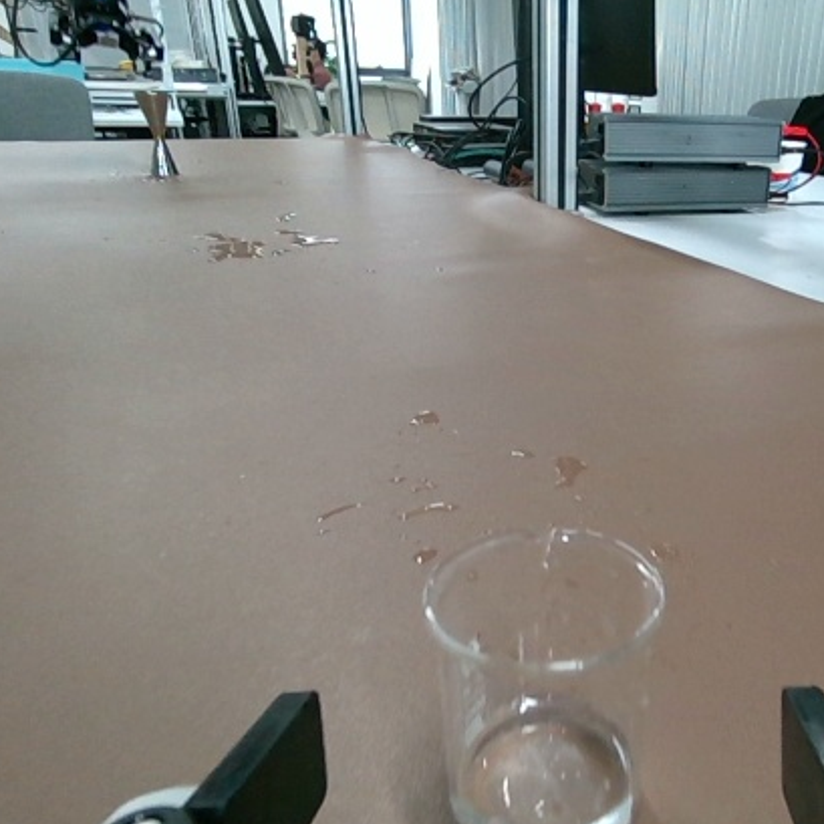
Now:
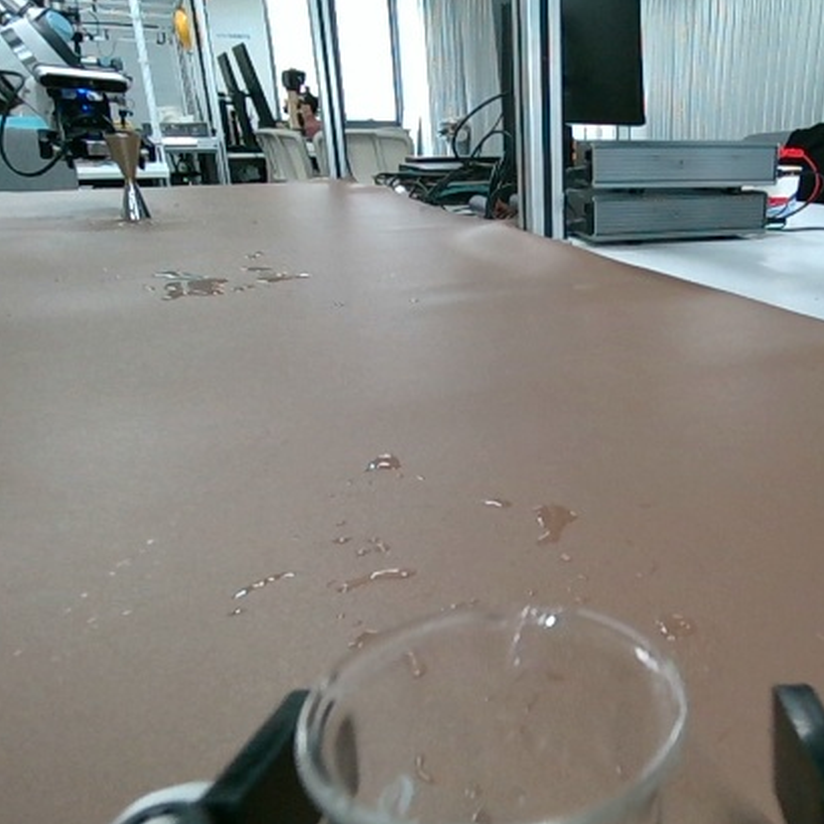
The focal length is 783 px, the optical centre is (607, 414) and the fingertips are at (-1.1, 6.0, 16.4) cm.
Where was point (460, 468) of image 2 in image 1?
[489, 424]
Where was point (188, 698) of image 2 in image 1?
[295, 594]
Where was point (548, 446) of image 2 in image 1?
[563, 407]
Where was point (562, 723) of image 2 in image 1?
[578, 608]
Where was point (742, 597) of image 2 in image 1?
[718, 532]
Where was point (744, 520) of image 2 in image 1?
[725, 474]
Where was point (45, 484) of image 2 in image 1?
[145, 427]
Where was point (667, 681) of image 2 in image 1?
[653, 581]
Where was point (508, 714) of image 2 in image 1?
[540, 605]
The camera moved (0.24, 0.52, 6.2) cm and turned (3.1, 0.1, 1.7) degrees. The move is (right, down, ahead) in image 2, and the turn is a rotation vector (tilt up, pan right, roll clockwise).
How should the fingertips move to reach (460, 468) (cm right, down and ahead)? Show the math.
Same point in image 1: (489, 424)
Lens distortion: small
Without the rotation = (489, 424) rotated by (-3.1, -0.1, -1.7) degrees = (488, 470)
Parallax in x = 488 - 460 = 28 px
Pixels from centre = 488 - 607 = -119 px
Depth = (focal length · move right - pixels from centre · move ahead) / parallax = (783 · 0.24 - (-119) · 6.2) / 28 = (187.92 - (-737.8)) / 28 = 925.72 / 28 = 33.1 cm
Right of the camera = (x - centre x) · depth / focal length = (460 - 607) · 33.1 / 783 = -6.2 cm
Down from the camera = (y - centre y) · depth / focal length = (468 - 414) · 33.1 / 783 = 2.3 cm
Offset = (right, down, depth) - fingertips = (-6.2, 2.3, 33.1) - (-1.1, 6.0, 16.4) = (-5.1, -3.7, 16.7) cm
Between the fingers? no
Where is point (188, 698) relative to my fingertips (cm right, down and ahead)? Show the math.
Same point in image 1: (295, 594)
Lens distortion: small
Without the rotation = (295, 594) rotated by (-3.1, -0.1, -1.7) degrees = (295, 649)
Parallax in x = 295 - 188 = 107 px
Pixels from centre = 295 - 607 = -312 px
Depth = (focal length · move right - pixels from centre · move ahead) / parallax = (783 · 0.24 - (-312) · 6.2) / 107 = (187.92 - (-1934.4)) / 107 = 2122.32 / 107 = 19.8 cm
Right of the camera ≈ -10.7 cm
Down from the camera ≈ 7.3 cm
Offset = (right, down, depth) - fingertips = (-10.7, 7.3, 19.8) - (-1.1, 6.0, 16.4) = (-9.6, 1.3, 3.4) cm
Between the fingers? no
